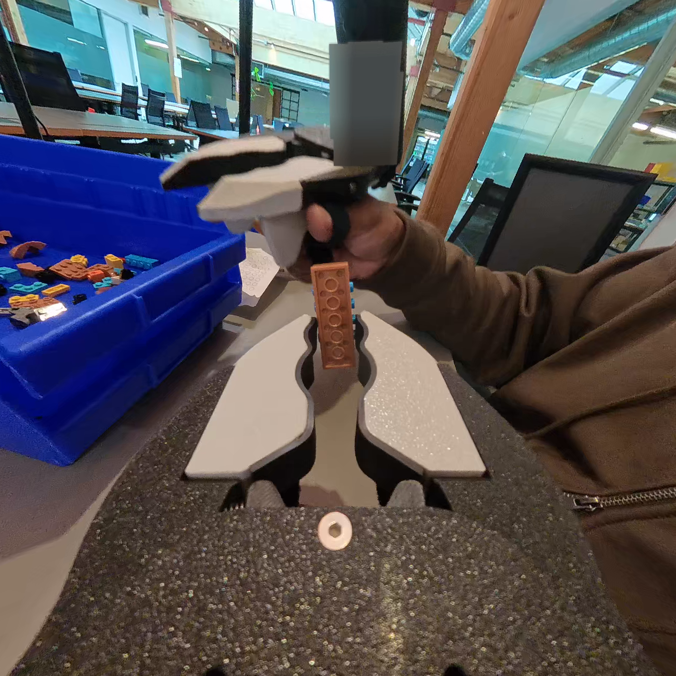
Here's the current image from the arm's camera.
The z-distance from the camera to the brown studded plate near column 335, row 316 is 13.1 cm.
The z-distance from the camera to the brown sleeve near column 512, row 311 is 33.4 cm.
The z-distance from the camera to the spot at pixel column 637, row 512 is 19.6 cm.
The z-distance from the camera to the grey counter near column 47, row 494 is 16.2 cm.
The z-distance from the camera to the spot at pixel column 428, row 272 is 27.6 cm.
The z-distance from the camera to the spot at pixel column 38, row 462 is 17.4 cm.
